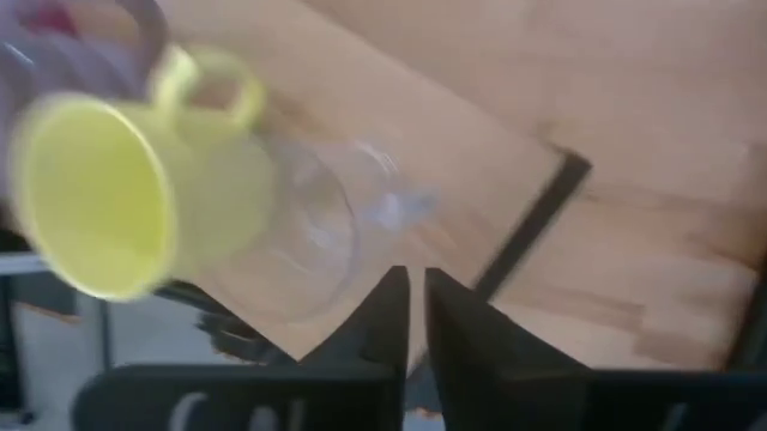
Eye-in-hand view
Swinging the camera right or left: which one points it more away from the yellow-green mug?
right
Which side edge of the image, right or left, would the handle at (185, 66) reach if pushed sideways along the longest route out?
right
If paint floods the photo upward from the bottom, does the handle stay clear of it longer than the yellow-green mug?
yes
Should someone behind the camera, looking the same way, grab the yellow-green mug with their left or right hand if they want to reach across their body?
right
